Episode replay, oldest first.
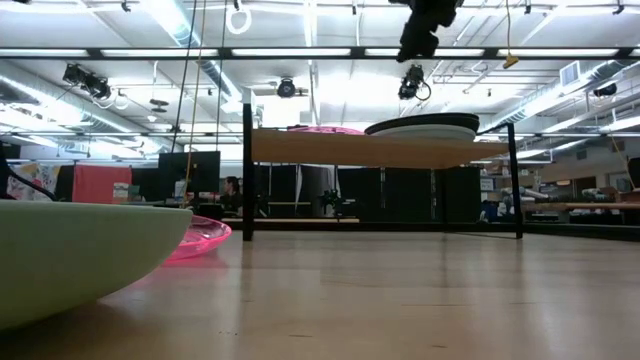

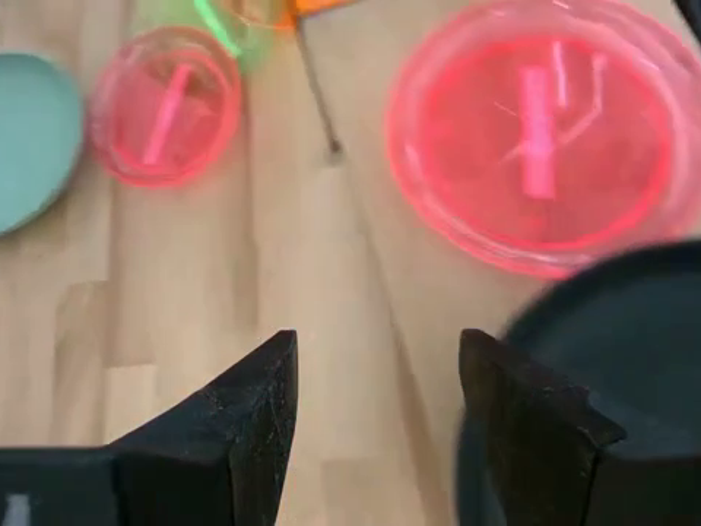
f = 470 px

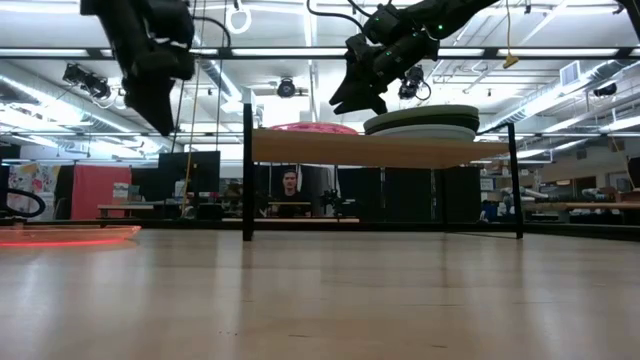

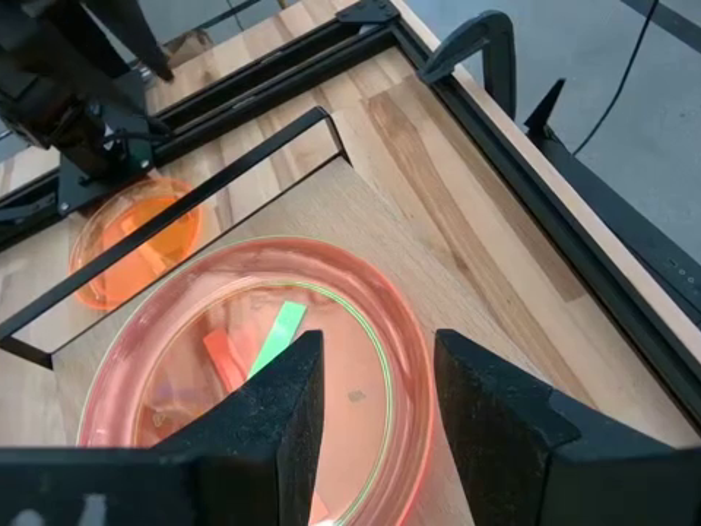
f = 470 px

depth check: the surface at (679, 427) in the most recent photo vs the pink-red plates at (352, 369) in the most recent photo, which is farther The surface at (679, 427) in the most recent photo sits farther back.
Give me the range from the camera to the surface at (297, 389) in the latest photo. 7.4cm.
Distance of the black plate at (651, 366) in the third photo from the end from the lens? About 19.0cm from the camera.
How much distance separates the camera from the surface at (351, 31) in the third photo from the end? I'd estimate 28.2cm.
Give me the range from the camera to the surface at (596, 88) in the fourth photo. I'd estimate 146.1cm.
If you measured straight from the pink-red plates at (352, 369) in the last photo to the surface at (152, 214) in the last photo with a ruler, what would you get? Around 39.3cm, point to point.
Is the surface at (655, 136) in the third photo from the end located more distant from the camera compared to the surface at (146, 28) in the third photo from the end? nope
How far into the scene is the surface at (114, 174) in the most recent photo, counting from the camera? Close to 52.9cm.
